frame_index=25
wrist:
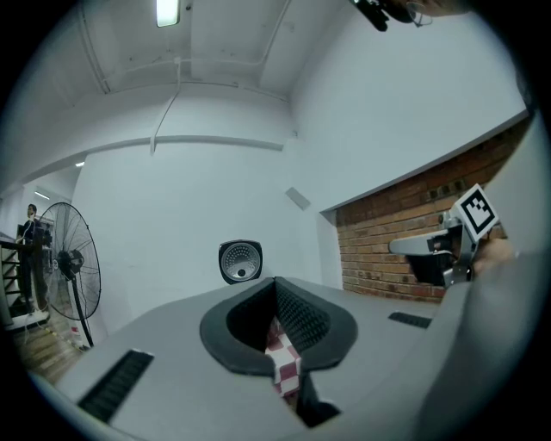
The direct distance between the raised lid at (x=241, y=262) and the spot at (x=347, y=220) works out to eight hundred twenty millimetres.
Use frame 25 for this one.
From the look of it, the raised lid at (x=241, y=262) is seven hundred forty-two millimetres from the camera.
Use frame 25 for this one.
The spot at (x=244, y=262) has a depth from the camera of seven hundred forty-seven millimetres.
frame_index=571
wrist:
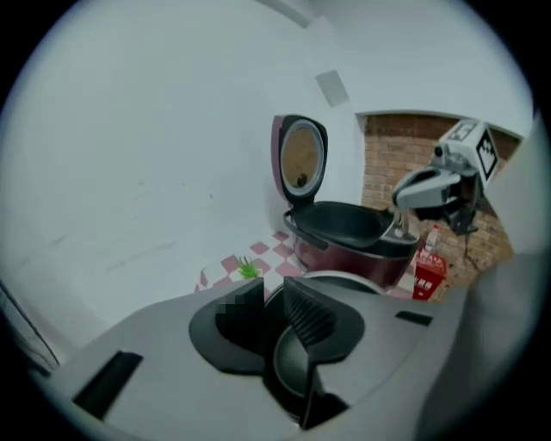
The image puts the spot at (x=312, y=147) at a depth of four hundred one millimetres.
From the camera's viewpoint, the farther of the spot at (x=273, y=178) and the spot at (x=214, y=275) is the spot at (x=273, y=178).
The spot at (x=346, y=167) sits seven hundred eighty-nine millimetres from the camera.
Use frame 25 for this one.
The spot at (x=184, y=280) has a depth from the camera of seven hundred forty-five millimetres.
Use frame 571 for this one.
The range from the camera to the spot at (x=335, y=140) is seven hundred seventy-one millimetres.
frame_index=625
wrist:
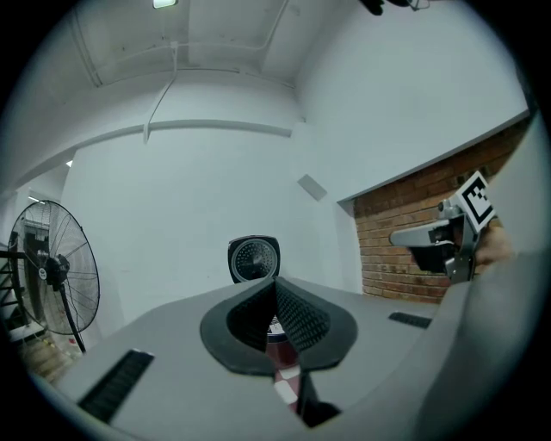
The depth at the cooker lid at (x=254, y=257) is six hundred twenty-one millimetres.
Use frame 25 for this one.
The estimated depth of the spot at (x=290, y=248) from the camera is one thousand fifty-one millimetres.
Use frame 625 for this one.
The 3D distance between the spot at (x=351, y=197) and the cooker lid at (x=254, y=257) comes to seven hundred thirty-seven millimetres.
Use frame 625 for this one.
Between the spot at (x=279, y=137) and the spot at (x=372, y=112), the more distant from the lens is the spot at (x=279, y=137).
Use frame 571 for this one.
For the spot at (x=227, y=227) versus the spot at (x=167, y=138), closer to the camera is the spot at (x=167, y=138).
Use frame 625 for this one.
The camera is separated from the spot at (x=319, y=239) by nine hundred seventy-five millimetres.
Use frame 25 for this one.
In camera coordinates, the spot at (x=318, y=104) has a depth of nine hundred twenty-two millimetres.
